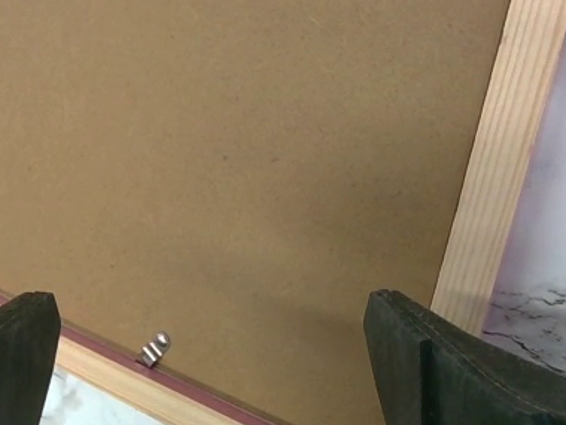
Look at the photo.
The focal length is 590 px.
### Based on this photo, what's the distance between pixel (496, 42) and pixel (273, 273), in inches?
It's about 4.0in.

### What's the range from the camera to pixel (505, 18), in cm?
The camera is 17.1cm from pixel (505, 18).

